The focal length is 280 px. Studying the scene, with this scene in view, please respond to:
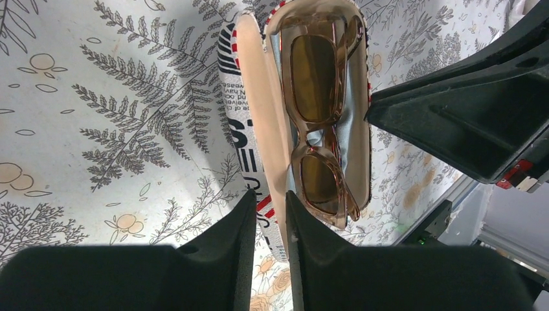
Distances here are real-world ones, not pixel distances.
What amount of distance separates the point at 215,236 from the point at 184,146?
95 mm

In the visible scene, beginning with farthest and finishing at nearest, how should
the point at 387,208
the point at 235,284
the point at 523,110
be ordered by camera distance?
the point at 387,208 → the point at 523,110 → the point at 235,284

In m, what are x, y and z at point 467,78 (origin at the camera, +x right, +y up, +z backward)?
(0.105, 0.044, -0.150)

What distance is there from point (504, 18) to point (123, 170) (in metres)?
0.466

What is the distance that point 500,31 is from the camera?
36.0cm

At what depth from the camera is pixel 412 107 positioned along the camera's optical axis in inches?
6.41

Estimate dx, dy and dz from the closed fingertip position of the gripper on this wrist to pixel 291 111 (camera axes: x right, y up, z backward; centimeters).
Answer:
(1.1, 4.6, -1.3)

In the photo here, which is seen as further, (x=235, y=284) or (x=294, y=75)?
(x=294, y=75)

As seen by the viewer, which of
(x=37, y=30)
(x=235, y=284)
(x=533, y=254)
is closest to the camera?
(x=235, y=284)

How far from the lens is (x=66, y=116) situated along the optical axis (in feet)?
0.419

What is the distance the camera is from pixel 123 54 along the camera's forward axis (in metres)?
0.132

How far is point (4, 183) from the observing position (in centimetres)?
12.3

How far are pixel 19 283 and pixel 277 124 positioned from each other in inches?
4.98

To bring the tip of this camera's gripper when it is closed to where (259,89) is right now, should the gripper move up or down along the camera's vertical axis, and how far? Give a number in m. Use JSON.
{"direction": "up", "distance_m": 0.053}

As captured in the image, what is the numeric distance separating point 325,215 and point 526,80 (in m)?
0.130

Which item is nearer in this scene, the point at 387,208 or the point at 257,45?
the point at 257,45

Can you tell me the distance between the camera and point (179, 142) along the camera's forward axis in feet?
0.538

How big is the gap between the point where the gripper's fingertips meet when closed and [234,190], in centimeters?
5.8

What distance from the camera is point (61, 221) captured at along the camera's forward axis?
14.2 cm

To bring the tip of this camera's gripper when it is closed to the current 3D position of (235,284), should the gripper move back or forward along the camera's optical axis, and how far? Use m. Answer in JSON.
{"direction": "back", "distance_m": 0.075}

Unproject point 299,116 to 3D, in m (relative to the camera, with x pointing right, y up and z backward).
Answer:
(0.014, 0.025, -0.164)

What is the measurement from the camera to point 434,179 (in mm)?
409

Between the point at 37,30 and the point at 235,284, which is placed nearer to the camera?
the point at 235,284

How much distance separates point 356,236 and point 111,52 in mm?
301

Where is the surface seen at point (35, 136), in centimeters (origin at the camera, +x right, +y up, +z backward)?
(-10.8, 1.0, -12.4)

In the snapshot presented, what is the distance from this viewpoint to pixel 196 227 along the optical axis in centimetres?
19.2
